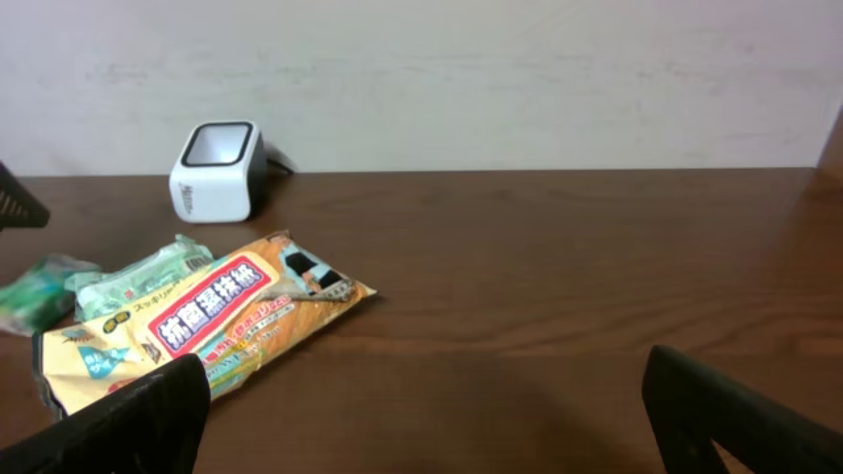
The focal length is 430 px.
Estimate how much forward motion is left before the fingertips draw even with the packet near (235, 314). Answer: 176 mm
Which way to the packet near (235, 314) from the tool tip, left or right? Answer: Left
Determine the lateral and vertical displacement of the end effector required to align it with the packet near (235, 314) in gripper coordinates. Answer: Left 129 mm, then down 103 mm
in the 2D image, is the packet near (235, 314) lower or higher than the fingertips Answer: Higher
